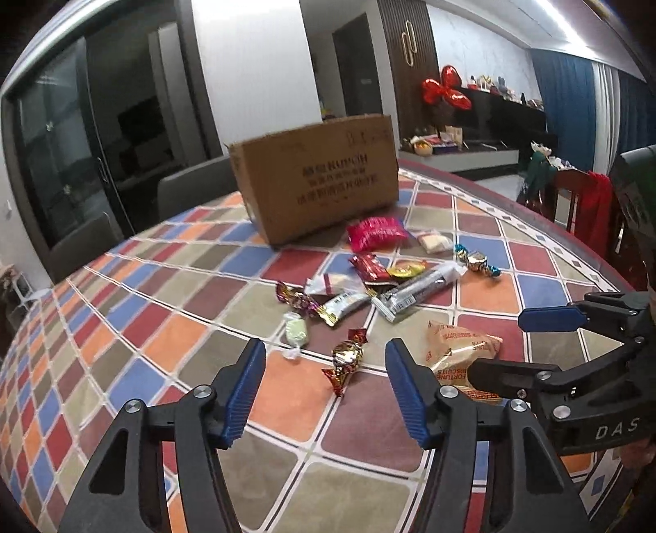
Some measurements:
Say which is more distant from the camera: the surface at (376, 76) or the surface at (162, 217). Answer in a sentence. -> Of the surface at (376, 76) and the surface at (162, 217), the camera is farther from the surface at (376, 76).
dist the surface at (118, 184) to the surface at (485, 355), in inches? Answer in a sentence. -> The direct distance between the surface at (118, 184) and the surface at (485, 355) works out to 148.8 in.
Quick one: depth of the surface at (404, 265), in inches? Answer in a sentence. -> In this image, the depth of the surface at (404, 265) is roughly 9.6 in.
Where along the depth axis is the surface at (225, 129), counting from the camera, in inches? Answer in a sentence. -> Looking through the camera, the surface at (225, 129) is about 42.7 in away.
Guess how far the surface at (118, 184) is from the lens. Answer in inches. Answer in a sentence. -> Relative to the camera, the surface at (118, 184) sits at a depth of 90.4 in.
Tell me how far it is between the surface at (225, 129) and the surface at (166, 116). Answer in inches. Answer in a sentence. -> Going straight from the surface at (225, 129) to the surface at (166, 116) covers 19.2 in.
